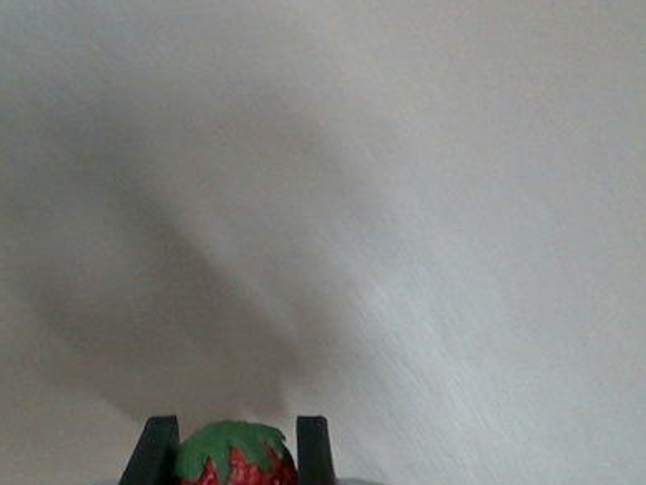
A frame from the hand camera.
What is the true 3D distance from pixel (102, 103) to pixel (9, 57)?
2.8 centimetres
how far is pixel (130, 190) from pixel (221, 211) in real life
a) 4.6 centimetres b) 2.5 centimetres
b
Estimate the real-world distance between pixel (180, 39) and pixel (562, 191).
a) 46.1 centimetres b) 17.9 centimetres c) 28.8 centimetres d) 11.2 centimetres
d
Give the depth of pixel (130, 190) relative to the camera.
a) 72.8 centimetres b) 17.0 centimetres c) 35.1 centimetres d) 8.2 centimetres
b
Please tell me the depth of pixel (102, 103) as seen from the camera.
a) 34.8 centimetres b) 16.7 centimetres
b
